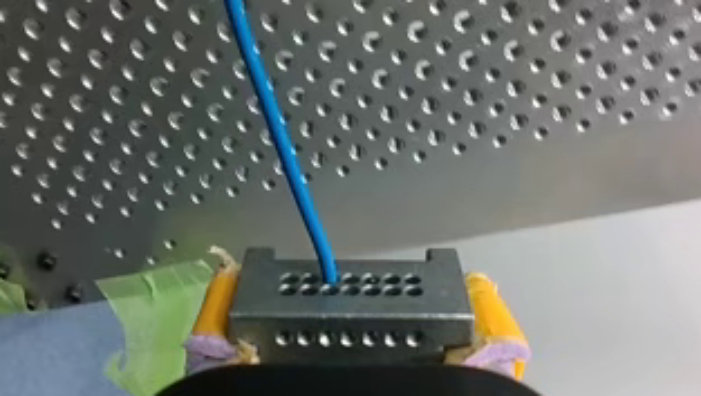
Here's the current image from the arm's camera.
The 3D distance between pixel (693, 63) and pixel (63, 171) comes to 0.30 meters.
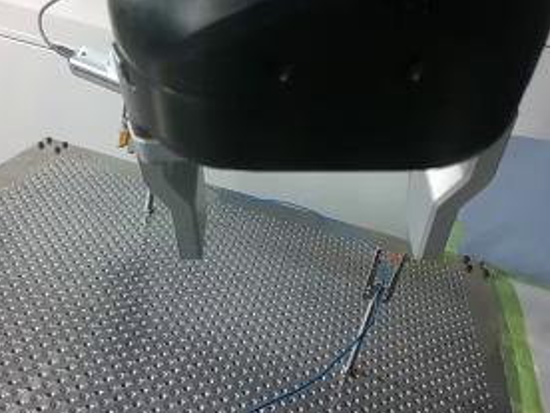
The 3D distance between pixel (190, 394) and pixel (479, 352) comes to 0.41 meters.
